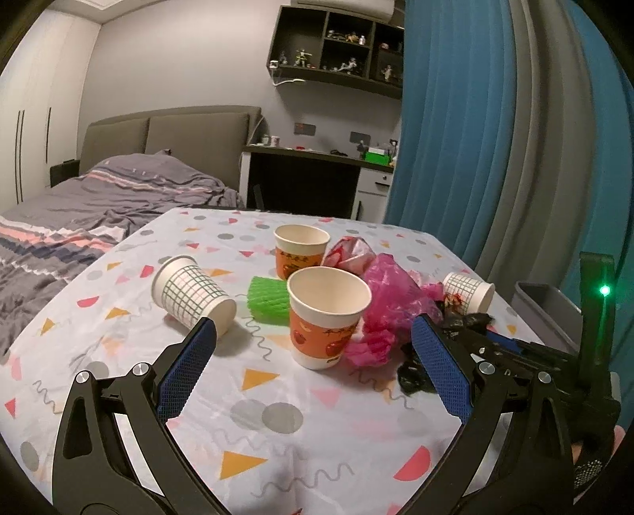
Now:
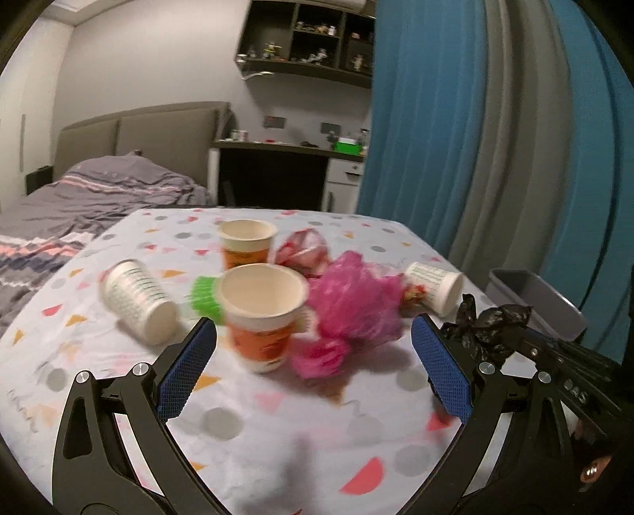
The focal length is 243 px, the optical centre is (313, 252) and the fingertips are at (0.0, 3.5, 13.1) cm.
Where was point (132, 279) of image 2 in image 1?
[190, 275]
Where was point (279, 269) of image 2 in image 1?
[346, 273]
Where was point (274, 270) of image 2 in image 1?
[340, 273]
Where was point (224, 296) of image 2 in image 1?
[295, 296]
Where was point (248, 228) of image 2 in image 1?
[304, 233]
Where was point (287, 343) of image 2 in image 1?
[348, 341]
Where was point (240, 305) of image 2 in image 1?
[312, 304]
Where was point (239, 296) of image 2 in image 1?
[309, 296]
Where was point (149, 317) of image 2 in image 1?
[210, 314]
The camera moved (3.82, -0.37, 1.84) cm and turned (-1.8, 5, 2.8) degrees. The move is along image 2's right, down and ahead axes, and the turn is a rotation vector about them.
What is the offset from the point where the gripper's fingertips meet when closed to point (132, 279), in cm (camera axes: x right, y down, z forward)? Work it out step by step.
Same point in image 1: (190, 275)
Lens distortion: too large to triangulate
Estimated depth ≈ 18.7 cm
Right of the camera ≈ -17.8 cm
Down from the camera ≈ 2.6 cm
From the fingertips = (right, down, depth) - fingertips = (-17.8, 2.6, 18.7) - (0.0, 3.5, 13.1) = (-17.8, -0.9, 5.6) cm
Would the fingertips close on that exact spot? no
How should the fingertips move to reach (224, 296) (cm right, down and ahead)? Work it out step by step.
Same point in image 1: (295, 296)
Lens distortion: too large to triangulate
Estimated depth ≈ 18.1 cm
Right of the camera ≈ -7.1 cm
Down from the camera ≈ 3.5 cm
From the fingertips = (right, down, depth) - fingertips = (-7.1, 3.5, 18.1) - (0.0, 3.5, 13.1) = (-7.1, 0.0, 5.0) cm
Would the fingertips close on that exact spot? no
